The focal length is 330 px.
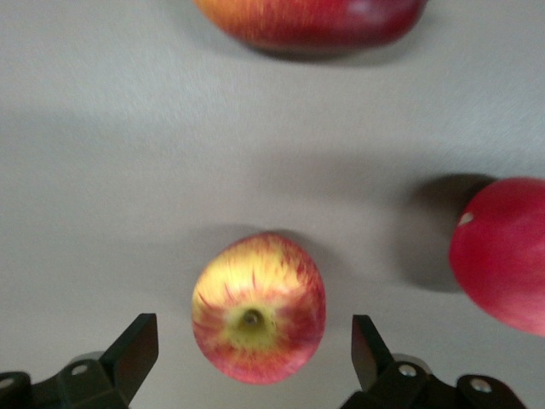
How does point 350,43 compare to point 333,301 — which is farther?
point 333,301

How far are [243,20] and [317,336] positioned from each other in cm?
15.7

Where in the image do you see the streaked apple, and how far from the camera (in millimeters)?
[258,308], 159 millimeters

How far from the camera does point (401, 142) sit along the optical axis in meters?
0.195

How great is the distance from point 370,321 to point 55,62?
0.231 metres

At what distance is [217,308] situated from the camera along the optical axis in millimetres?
160

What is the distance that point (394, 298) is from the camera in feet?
0.711

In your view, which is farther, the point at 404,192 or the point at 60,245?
the point at 60,245

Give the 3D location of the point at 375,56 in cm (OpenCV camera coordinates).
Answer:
(5.7, -8.6, 18.6)

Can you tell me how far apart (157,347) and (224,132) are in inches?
4.88

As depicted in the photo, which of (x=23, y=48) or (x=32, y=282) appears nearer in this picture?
(x=23, y=48)

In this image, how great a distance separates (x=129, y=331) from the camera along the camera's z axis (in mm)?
132

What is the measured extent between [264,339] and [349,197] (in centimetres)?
9.8

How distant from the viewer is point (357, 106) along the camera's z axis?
0.193 meters

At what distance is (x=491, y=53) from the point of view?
0.181m

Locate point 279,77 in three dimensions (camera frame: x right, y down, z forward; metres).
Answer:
(0.003, -0.077, 0.193)

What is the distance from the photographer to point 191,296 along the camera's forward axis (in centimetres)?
22.8

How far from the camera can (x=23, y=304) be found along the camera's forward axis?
9.43 inches
